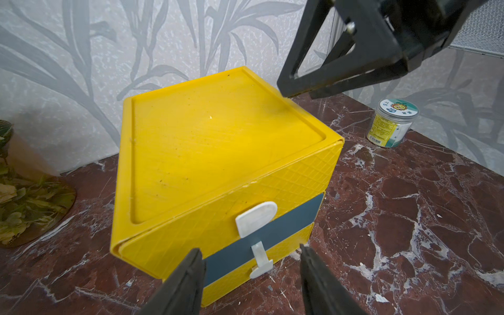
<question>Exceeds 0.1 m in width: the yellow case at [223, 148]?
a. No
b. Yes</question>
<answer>b. Yes</answer>
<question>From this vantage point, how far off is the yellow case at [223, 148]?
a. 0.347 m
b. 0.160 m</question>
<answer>b. 0.160 m</answer>
